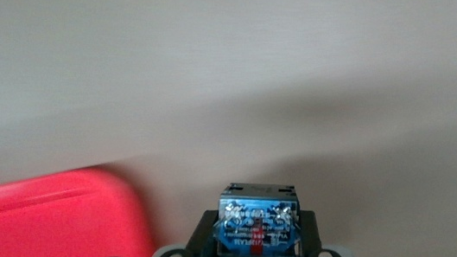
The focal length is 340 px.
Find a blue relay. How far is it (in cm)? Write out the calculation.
Pixel: (257, 222)
Edge pixels: (219, 218), (298, 220)
Size in pixels = sqrt((298 - 219)**2 + (220 - 218)**2) = 79 px
Actual size ~ 3.3 cm
Distance from the camera = focal length * actual size / size in pixels = 340 * 3.3 / 79 = 14.2 cm
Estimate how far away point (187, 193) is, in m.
0.250
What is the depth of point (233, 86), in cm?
24.3
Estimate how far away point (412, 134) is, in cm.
24.0
